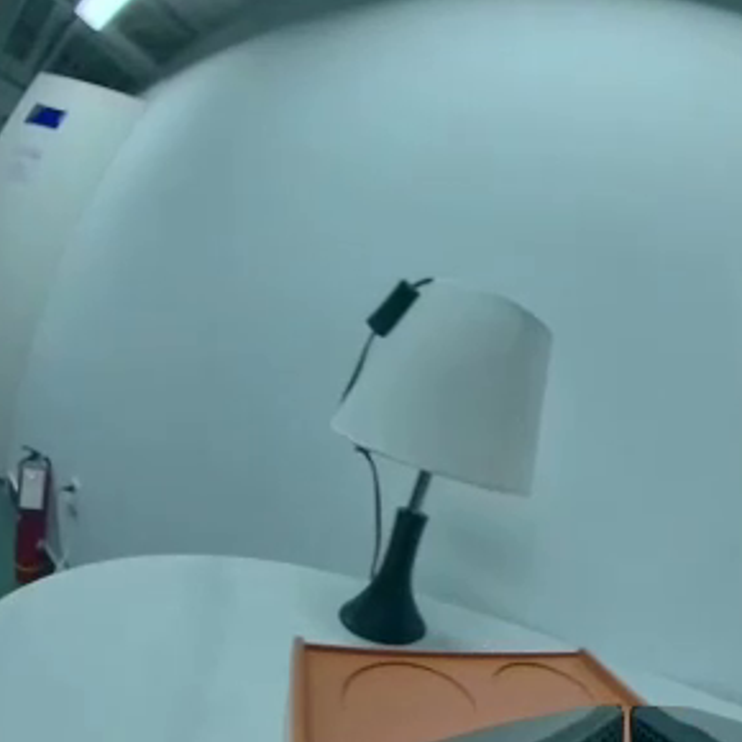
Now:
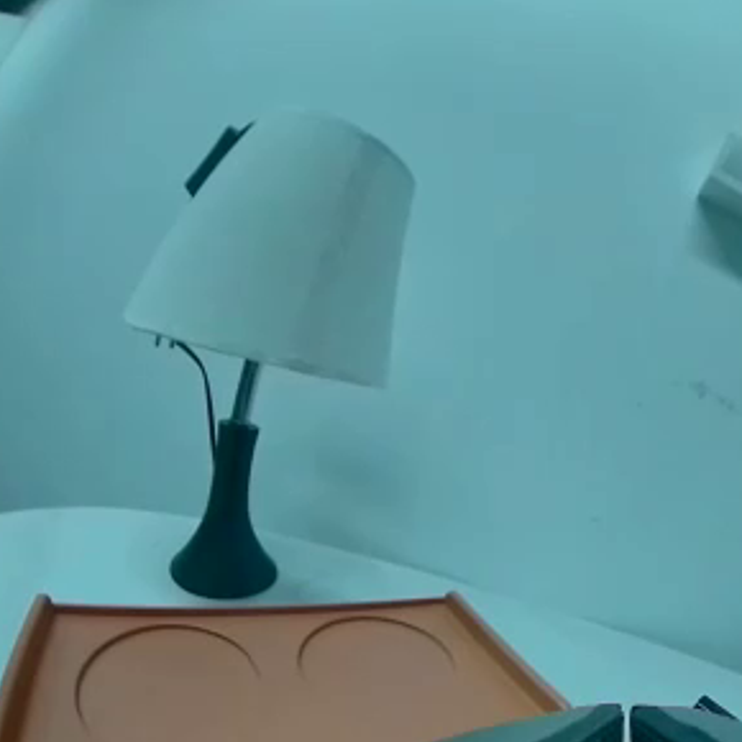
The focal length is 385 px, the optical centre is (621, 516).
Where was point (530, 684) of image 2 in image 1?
hidden
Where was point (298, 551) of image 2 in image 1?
[439, 610]
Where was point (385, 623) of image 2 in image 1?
[545, 669]
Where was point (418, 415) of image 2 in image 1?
[543, 508]
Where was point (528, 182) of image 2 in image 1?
[627, 321]
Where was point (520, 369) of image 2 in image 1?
[625, 475]
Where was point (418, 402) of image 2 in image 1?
[543, 498]
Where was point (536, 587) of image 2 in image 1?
[631, 650]
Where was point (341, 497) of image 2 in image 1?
[475, 569]
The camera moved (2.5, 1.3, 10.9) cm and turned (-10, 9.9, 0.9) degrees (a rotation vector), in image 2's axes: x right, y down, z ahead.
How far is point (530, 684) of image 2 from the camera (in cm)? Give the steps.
Match in image 1: hidden, so can't triangulate
Depth by eye ≈ 20.2 cm
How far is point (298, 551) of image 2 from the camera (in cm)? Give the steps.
Match in image 1: (439, 610)
Lens distortion: too large to triangulate
Depth by eye ≈ 34.7 cm
